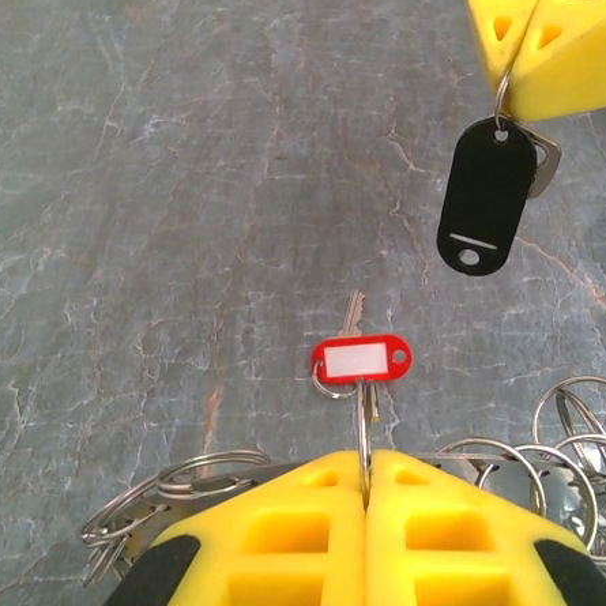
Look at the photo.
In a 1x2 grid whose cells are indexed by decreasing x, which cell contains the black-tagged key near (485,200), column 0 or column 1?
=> Column 0.
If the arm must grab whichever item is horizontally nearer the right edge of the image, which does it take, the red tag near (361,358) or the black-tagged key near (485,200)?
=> The black-tagged key.
